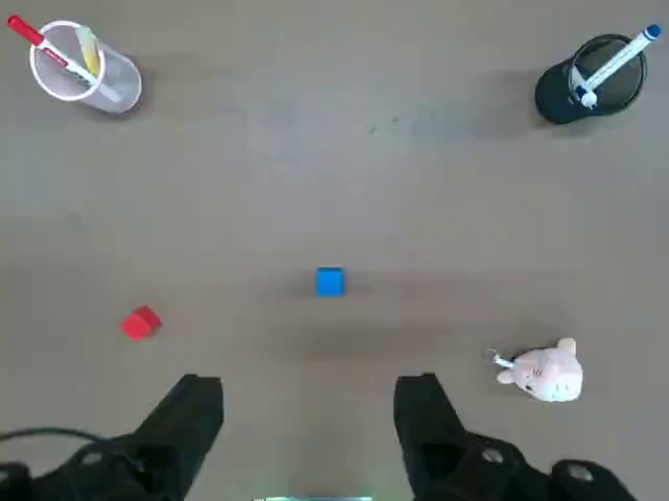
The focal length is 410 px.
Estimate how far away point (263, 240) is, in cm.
60.6
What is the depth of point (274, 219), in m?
0.60
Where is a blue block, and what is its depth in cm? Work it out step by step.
Location: (328, 277)
Opposite edges: (329, 267), (329, 295)
Size in the image = 295 − 267 = 28 px
True size ≈ 4.2 cm
Distance from the camera = focal length × true size / size in the image = 410 × 4.2 / 28 = 61.5 cm
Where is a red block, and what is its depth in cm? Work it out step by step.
Location: (142, 323)
Opposite edges: (133, 314), (150, 334)
Size in the image = √((150 − 133)² + (334 − 314)²) = 26 px
True size ≈ 3.8 cm
Distance from the camera = focal length × true size / size in the image = 410 × 3.8 / 26 = 59.9 cm
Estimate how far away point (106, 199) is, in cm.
60.4
